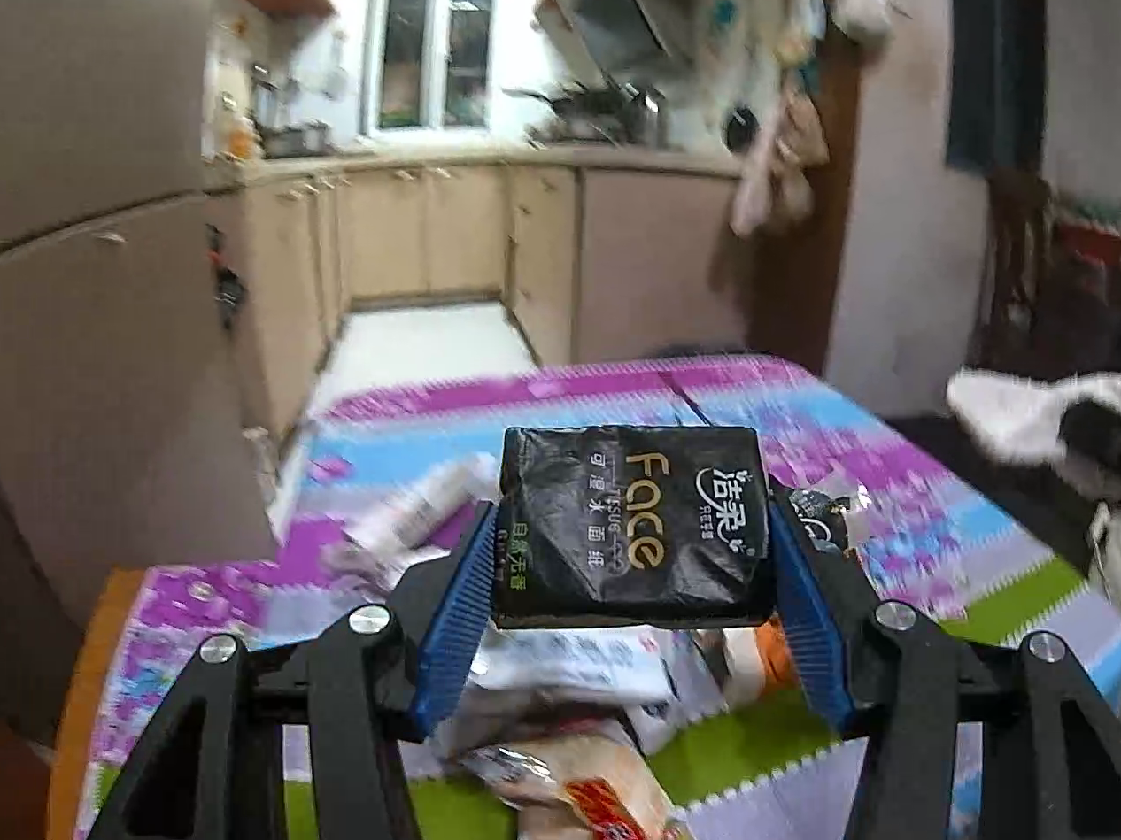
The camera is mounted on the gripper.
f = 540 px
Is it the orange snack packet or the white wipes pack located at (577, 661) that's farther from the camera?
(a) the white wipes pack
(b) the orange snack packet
(a) the white wipes pack
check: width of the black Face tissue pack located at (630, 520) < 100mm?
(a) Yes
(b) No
(a) Yes
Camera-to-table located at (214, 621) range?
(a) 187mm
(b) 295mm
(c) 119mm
(b) 295mm
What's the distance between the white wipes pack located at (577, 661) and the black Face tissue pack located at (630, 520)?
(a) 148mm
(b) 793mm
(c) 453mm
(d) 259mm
(a) 148mm
